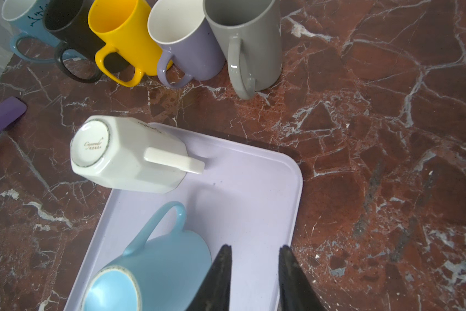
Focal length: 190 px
Which direction in the picture, right or left, would the white mug at (125,154) travel if it were pushed directly toward the gripper?
Answer:
right
As the camera sees it, on which side, right or left, is the grey mug at (240,4) free to be touched without a sideways swipe also catching the blue mug at (152,279)?
Answer:
right
Coming at the grey mug at (240,4) from the side opposite the blue mug at (152,279): is that the right or left in the camera image?
Answer:
right
If someone accidentally deleted half the image and the white mug at (125,154) vanished, which half went, right or left?
Answer:
left
